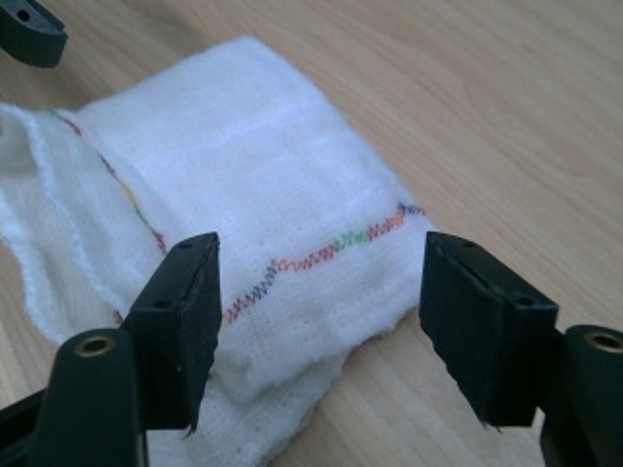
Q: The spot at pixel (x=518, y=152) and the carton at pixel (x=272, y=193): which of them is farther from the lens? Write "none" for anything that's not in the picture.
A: none
Q: Give a pixel on the folded cloth, and its distance along the optical axis in cm. Write "none" for anything that's not in the picture.
A: (x=205, y=213), 14.5 cm
